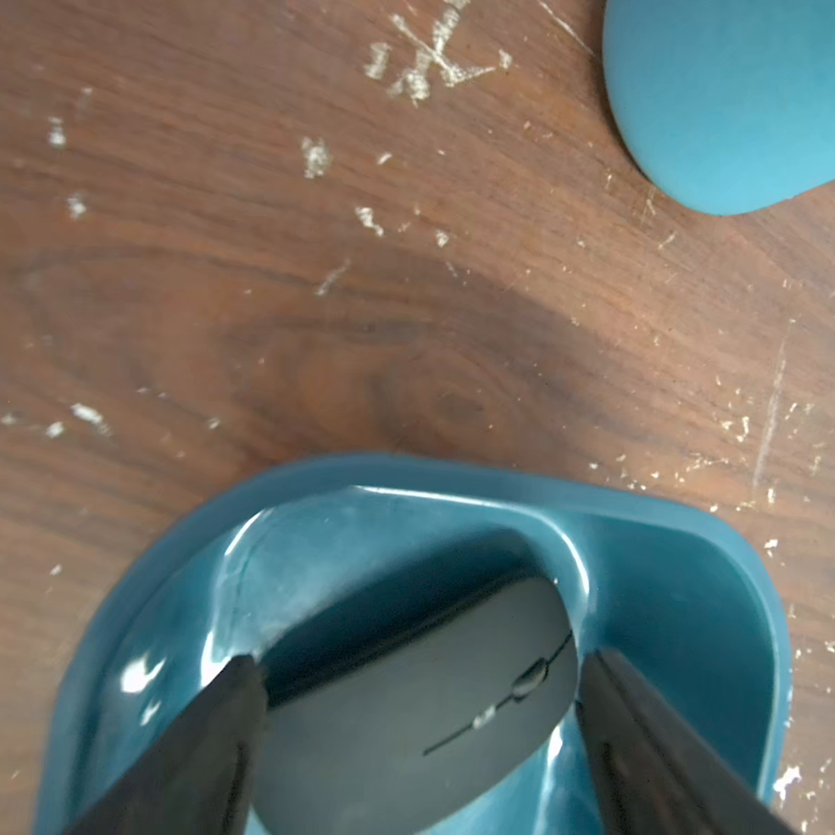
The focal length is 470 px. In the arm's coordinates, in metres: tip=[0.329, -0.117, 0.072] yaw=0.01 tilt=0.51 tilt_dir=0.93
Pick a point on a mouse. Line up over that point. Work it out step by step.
Mouse: at (396, 735)
Where the gripper would land: (358, 575)
Gap right in the picture ≈ 0.006 m
Gap up in the picture ≈ -0.035 m
Picture right, in the arm's axes = (cos(yaw), sin(yaw)) = (cos(0.01), sin(0.01)) = (1.000, 0.010)
Picture up, in the arm's axes = (-sin(yaw), cos(yaw)) = (-0.010, 1.000)
Move = gap right · picture right + gap up · picture up = 0.006 · (1.000, 0.010) + (-0.035) · (-0.010, 1.000) = (0.006, -0.035) m
Target = tip + move = (0.329, -0.117) + (0.006, -0.035) = (0.335, -0.152) m
Length of the move = √(0.006² + (-0.035)²) = 0.036 m
Lined up to begin with (within 0.02 m)? 0.036 ≥ 0.02, so no
